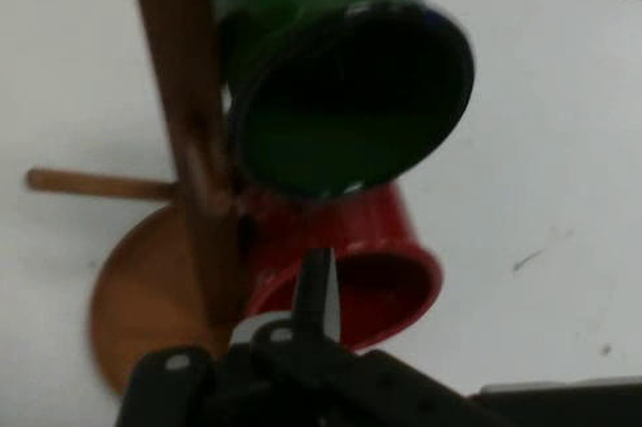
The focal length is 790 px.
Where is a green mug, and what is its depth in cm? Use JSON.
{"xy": [351, 77], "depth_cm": 33.3}
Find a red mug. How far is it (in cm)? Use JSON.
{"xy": [389, 276], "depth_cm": 41.4}
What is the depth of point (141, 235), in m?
0.46
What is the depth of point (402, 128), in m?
0.31
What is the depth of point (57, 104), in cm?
53.1
